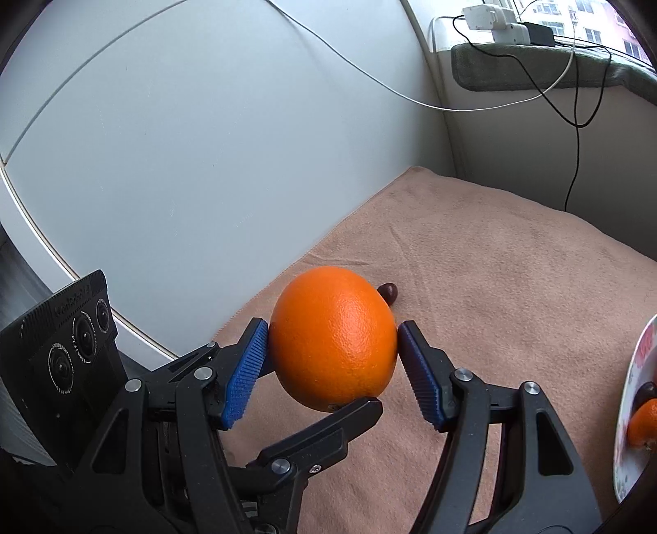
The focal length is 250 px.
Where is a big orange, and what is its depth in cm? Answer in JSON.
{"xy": [331, 327], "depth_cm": 9.7}
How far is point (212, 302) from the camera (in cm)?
29.2
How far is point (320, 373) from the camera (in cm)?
9.3
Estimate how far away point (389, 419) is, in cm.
16.5
